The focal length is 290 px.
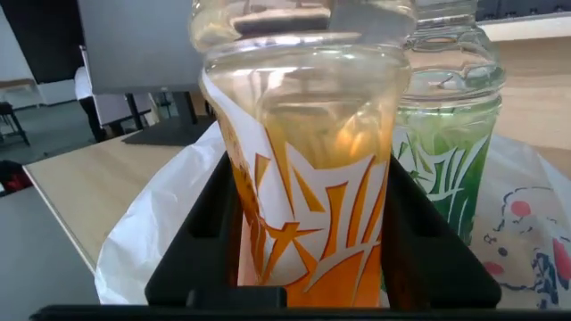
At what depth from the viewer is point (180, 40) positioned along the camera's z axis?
45.0cm

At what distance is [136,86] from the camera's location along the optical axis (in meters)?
0.515

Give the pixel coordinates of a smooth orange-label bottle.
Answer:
(308,223)
